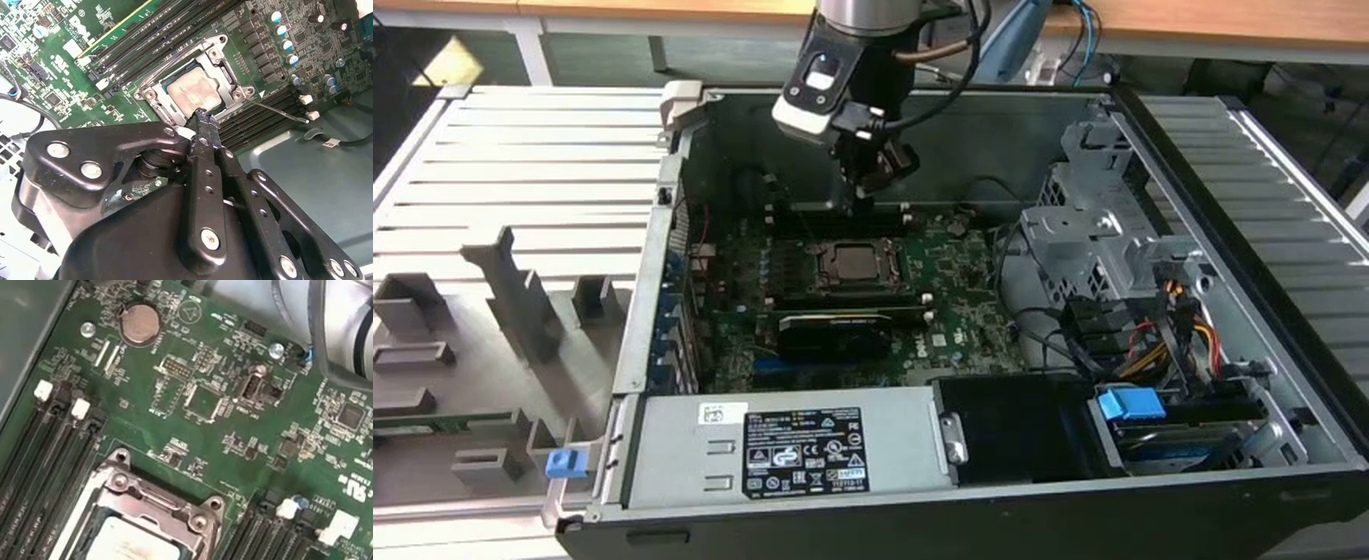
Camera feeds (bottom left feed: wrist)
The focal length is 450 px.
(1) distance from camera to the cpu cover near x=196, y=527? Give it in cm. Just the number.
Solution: 23.2
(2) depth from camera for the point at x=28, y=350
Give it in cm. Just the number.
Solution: 21.8
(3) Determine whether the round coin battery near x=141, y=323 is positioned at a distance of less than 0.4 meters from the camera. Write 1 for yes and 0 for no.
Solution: 1
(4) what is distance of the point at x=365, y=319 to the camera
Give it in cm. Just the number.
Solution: 26.7
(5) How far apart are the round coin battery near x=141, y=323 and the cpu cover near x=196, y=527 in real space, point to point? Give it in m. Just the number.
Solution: 0.109
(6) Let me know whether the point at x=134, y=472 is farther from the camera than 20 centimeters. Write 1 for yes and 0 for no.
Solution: 1
